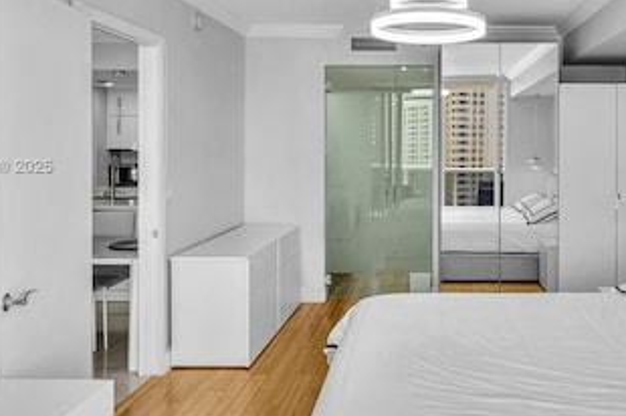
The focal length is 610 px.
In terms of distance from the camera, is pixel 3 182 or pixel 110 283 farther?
pixel 110 283

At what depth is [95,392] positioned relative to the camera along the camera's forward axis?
2.32 meters

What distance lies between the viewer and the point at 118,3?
3.65m

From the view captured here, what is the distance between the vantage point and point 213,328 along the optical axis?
4491 mm

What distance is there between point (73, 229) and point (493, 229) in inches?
135

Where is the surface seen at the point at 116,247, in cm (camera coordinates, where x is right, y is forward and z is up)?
(-142, 505, -28)

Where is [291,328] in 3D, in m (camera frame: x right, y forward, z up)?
(-0.13, 5.32, -0.99)

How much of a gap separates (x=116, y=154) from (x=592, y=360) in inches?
211

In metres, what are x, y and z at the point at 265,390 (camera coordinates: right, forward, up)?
(-0.26, 4.05, -1.13)

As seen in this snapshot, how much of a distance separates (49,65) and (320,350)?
278 cm

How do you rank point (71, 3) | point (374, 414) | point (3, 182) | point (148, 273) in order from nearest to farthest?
point (374, 414) < point (3, 182) < point (71, 3) < point (148, 273)

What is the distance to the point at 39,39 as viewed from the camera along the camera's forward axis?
2708 millimetres

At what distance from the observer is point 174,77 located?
4.48 m

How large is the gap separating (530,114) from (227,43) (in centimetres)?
268

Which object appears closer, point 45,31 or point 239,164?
point 45,31

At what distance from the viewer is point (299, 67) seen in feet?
19.3

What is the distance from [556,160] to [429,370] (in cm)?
306

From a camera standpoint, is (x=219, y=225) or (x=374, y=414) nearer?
(x=374, y=414)

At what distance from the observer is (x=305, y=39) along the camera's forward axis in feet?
19.2

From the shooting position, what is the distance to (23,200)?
267cm

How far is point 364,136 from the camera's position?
5930 millimetres

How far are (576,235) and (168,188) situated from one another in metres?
3.18

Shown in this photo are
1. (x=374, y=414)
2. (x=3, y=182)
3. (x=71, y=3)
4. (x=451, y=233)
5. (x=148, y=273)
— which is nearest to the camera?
(x=374, y=414)
